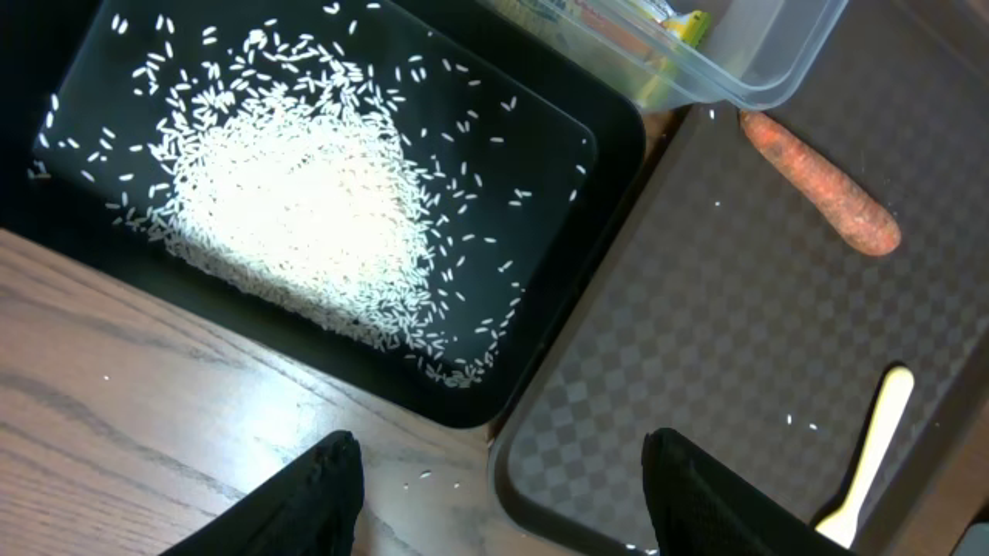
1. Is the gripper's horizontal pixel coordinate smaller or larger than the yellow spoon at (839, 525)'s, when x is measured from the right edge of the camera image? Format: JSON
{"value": "larger"}
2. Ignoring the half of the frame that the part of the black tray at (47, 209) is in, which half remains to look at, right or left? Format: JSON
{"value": "right"}
